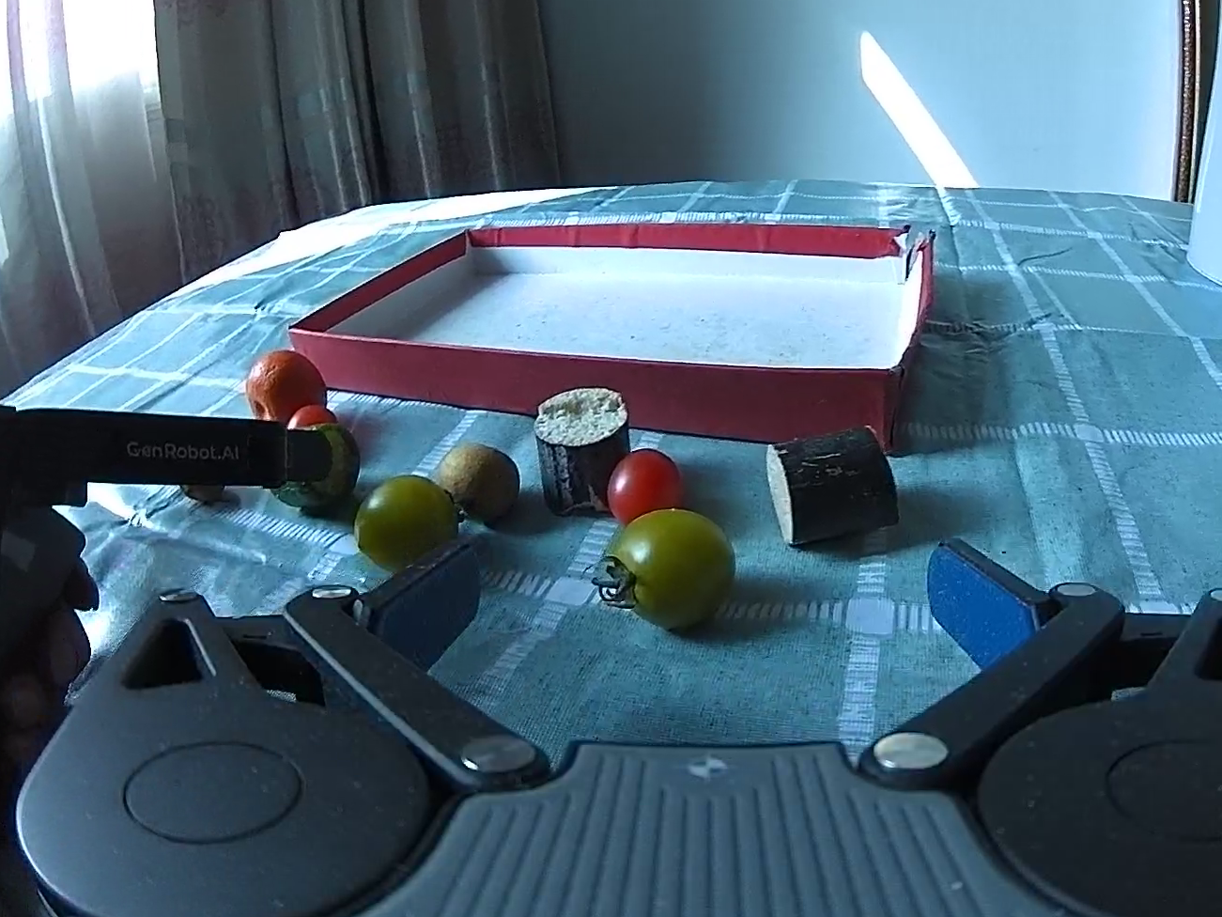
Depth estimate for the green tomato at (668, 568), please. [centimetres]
Roughly 17.8 cm.
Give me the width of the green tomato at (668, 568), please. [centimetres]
Roughly 3.4 cm.
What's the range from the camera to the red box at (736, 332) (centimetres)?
It's roughly 37.2 cm from the lens.
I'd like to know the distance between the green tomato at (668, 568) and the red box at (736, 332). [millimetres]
209 mm or so.
